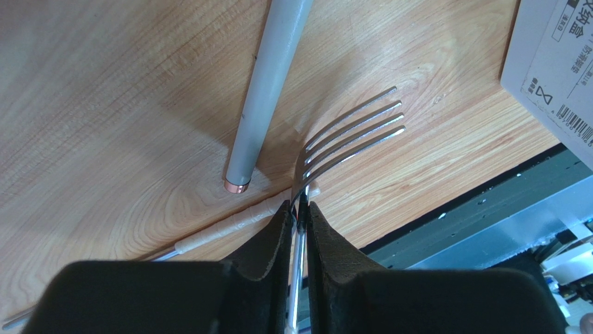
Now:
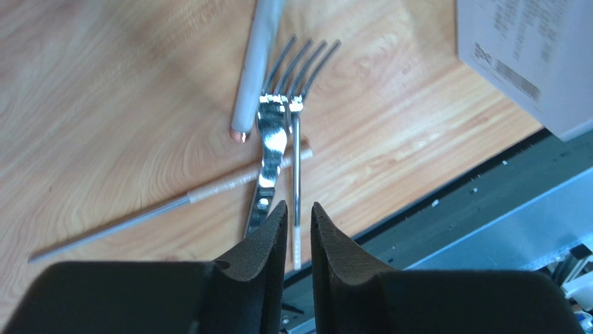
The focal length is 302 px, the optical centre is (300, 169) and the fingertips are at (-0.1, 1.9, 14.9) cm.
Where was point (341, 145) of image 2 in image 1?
[352, 179]
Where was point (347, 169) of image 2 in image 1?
[356, 199]
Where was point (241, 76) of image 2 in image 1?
[238, 124]
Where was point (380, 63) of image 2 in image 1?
[409, 95]
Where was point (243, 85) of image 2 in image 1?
[241, 134]
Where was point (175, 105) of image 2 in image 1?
[151, 162]
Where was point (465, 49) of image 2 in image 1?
[514, 80]
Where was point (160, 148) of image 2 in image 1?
[136, 204]
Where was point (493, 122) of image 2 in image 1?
[517, 141]
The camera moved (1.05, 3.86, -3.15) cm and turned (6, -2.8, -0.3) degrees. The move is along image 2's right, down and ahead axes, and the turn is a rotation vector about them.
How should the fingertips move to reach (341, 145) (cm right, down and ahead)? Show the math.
Match in image 1: (352, 179)
Lens distortion: small
Corrected for the turn = (352, 179) rotated by (-6, 2.8, 0.3) degrees = (368, 211)
Shift in y = 211 - 145 = 66 px
Pixels from centre = 211 - 169 = 42 px
Depth = (focal length * move down - pixels from centre * move ahead) / shift = (302 * 3.86 - 42 * (-3.15)) / 66 = (1165.72 - (-132.3)) / 66 = 1298.02 / 66 = 19.7 cm
Right of the camera = (x - centre x) * depth / focal length = (341 - 300) * 19.7 / 302 = 2.7 cm
Down from the camera = (y - centre y) * depth / focal length = (145 - 169) * 19.7 / 302 = -1.6 cm
Offset = (right, down, depth) - fingertips = (2.7, -1.6, 19.7) - (-0.1, 1.9, 14.9) = (2.8, -3.5, 4.8) cm
Is that point where the fingertips would close? no
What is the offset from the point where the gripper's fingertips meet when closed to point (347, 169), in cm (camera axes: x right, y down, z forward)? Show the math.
Match in image 1: (356, 199)
Lens distortion: small
Corrected for the turn = (356, 199) rotated by (-6, 2.8, 0.3) degrees = (372, 232)
Shift in y = 232 - 169 = 63 px
Pixels from centre = 232 - 169 = 63 px
Depth = (focal length * move down - pixels from centre * move ahead) / shift = (302 * 3.86 - 63 * (-3.15)) / 63 = (1165.72 - (-198.45)) / 63 = 1364.17 / 63 = 21.7 cm
Right of the camera = (x - centre x) * depth / focal length = (347 - 300) * 21.7 / 302 = 3.4 cm
Down from the camera = (y - centre y) * depth / focal length = (169 - 169) * 21.7 / 302 = 0.0 cm
Offset = (right, down, depth) - fingertips = (3.4, 0.0, 21.7) - (-0.1, 1.9, 14.9) = (3.5, -1.9, 6.8) cm
Is that point where the fingertips would close? no
